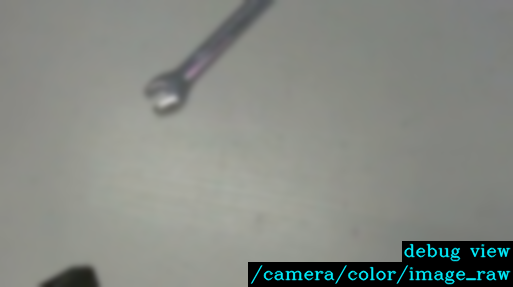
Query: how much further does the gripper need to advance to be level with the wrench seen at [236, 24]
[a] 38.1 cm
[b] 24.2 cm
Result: [b] 24.2 cm
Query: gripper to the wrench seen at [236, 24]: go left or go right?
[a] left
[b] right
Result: [a] left
